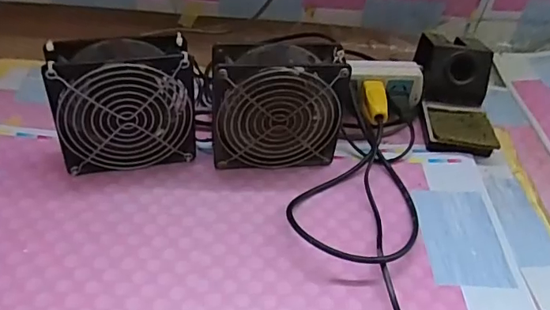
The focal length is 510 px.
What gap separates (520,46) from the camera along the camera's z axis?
0.707 meters

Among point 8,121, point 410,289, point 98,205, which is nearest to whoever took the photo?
point 410,289

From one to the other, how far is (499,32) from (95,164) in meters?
0.552

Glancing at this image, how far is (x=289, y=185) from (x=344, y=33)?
10.89 inches

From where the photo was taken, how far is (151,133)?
0.463m

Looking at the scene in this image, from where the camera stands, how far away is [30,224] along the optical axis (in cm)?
42.8

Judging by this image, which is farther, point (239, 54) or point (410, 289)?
point (239, 54)

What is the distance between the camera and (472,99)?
573 mm

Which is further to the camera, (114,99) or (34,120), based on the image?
(34,120)

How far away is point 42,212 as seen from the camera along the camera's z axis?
17.31 inches

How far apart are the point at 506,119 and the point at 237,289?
15.85 inches

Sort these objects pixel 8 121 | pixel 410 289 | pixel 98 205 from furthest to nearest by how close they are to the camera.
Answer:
1. pixel 8 121
2. pixel 98 205
3. pixel 410 289

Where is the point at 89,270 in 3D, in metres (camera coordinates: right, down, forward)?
(-0.146, 0.091, 0.400)

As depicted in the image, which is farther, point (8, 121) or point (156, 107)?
point (8, 121)

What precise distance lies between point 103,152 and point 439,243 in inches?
12.30

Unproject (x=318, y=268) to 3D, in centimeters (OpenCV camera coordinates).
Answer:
(3.5, 9.3, 41.7)

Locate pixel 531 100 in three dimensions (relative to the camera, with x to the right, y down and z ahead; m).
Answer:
(0.317, -0.067, 0.626)

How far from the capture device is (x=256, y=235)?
43.8 centimetres

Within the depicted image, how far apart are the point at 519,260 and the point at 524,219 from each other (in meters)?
0.052

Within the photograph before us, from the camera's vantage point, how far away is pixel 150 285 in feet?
1.298

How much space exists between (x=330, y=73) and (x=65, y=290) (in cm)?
27.8

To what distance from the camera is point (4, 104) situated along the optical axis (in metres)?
0.546

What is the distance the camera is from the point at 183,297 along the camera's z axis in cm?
39.1
